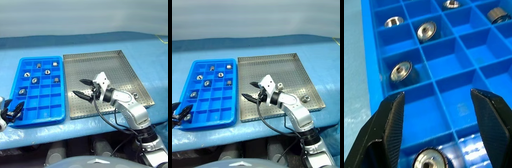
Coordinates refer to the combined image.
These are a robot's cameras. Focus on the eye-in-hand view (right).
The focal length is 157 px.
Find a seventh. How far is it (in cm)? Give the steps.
Position in the image: (430, 161)
Endpoints: (415, 157), (446, 157)
Size in pixels = 446 - 415 = 31 px
Actual size: about 2.8 cm
Depth = focal length * actual size / size in pixels = 157 * 2.8 / 31 = 14.2 cm
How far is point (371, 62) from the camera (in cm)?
18.9
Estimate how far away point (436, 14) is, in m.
0.238
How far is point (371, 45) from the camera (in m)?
0.208
